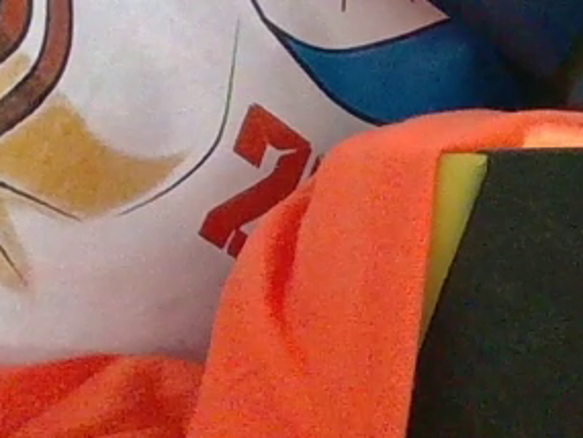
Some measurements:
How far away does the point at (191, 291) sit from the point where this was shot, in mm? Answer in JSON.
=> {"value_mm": 144}
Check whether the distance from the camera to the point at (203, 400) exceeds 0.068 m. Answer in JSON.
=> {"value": true}
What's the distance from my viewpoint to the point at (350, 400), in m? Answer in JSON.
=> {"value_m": 0.092}
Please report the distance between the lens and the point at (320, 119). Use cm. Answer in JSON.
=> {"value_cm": 15.6}
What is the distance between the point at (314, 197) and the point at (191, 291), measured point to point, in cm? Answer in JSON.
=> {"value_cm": 4.1}
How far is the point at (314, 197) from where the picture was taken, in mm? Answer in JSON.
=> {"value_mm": 113}
